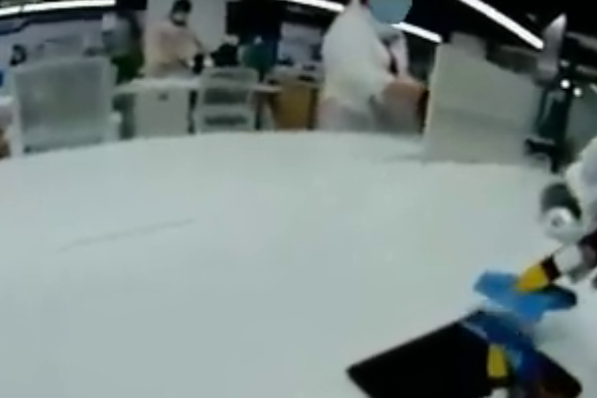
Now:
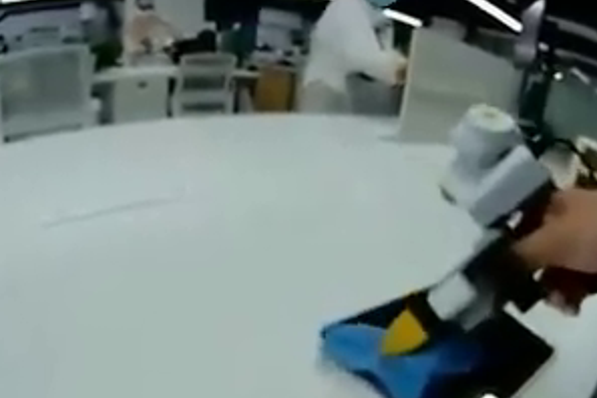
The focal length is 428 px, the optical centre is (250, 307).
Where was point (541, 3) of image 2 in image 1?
[562, 19]
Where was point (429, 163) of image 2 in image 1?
[452, 185]
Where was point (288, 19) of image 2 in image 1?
[309, 33]
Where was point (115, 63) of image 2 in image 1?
[136, 75]
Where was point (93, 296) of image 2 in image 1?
[111, 323]
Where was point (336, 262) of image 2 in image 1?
[362, 291]
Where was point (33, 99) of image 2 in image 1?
[53, 110]
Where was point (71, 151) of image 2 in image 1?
[91, 166]
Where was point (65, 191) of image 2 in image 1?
[84, 209]
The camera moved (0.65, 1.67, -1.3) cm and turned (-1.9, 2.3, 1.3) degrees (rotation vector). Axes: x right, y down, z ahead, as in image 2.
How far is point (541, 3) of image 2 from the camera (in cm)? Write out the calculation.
Same point in image 1: (562, 19)
Lens distortion: too large to triangulate
Estimated depth ≈ 129.5 cm
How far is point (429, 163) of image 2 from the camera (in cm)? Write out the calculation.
Same point in image 1: (452, 185)
Lens distortion: too large to triangulate
Estimated depth ≈ 100.2 cm
